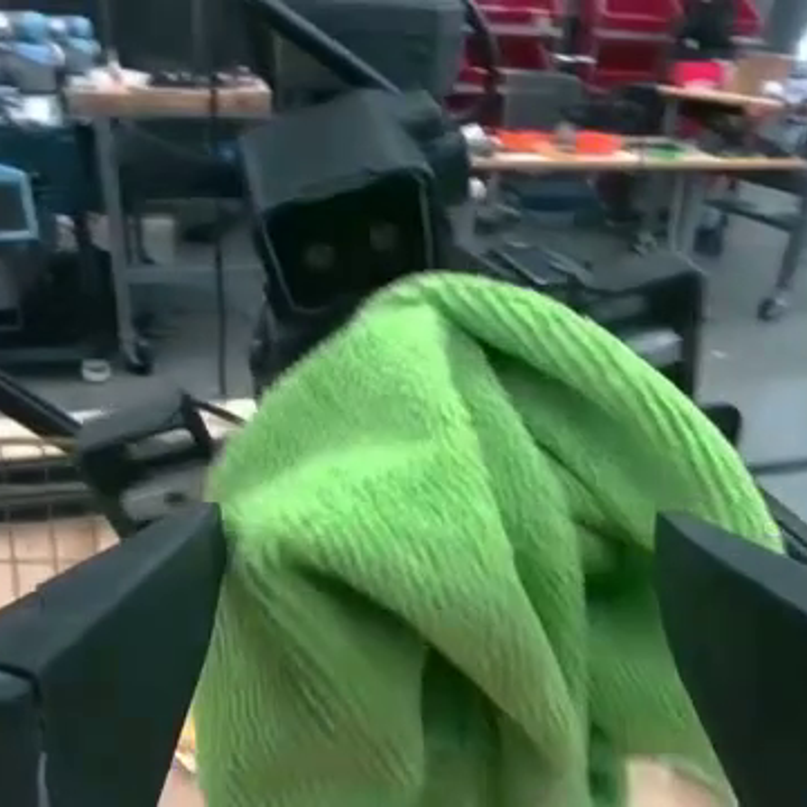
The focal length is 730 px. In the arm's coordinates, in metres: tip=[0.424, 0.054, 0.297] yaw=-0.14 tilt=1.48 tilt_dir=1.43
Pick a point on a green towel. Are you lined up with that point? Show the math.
Green towel: pixel (456, 462)
Spot straight below the gripper: (445, 531)
Gap right in the picture ≈ 0.001 m
Gap up in the picture ≈ -0.002 m
Picture right, in the arm's axes = (cos(yaw), sin(yaw)) = (cos(-0.14), sin(-0.14)) = (0.990, -0.140)
Picture up, in the arm's axes = (-sin(yaw), cos(yaw)) = (0.140, 0.990)
Move = gap right * picture right + gap up * picture up = 0.001 * (0.990, -0.140) + (-0.002) * (0.140, 0.990) = (0.001, -0.002) m
New position = tip + move = (0.424, 0.054) + (0.001, -0.002) = (0.425, 0.052) m
Length of the move = sqrt(0.001^2 + (-0.002)^2) = 0.002 m
Lined up (within 0.02 m)? 0.002 < 0.02, so yes
